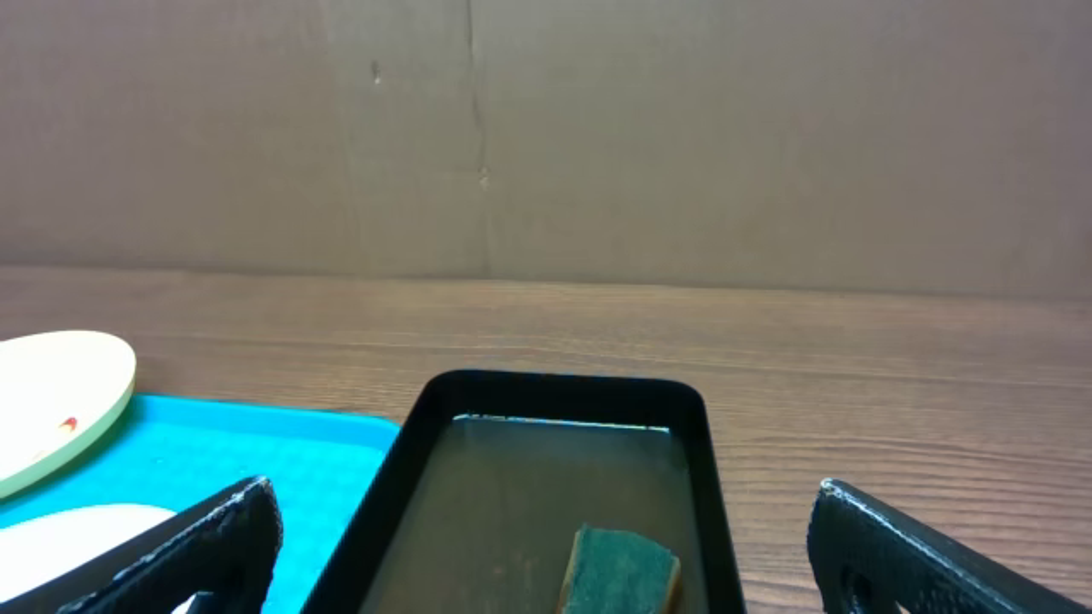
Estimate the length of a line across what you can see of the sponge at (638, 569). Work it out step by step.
Actual span ≈ 5.2 cm
Opposite edges: (567, 569), (678, 569)
Span in pixels = 678 − 567 = 111 px
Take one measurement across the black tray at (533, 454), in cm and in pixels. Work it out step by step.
Actual span ≈ 19.1 cm
Opposite edges: (369, 492), (720, 492)
Span in pixels = 720 − 369 = 351 px
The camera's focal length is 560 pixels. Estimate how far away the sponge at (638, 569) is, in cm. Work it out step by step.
Depth = focal length × actual span / span in pixels = 560 × 5.2 / 111 = 26.2 cm
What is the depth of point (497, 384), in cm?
39.1
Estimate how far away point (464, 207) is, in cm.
60.8
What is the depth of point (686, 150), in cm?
54.9
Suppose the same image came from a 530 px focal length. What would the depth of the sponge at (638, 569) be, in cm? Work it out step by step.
Depth = focal length × actual span / span in pixels = 530 × 5.2 / 111 = 24.8 cm
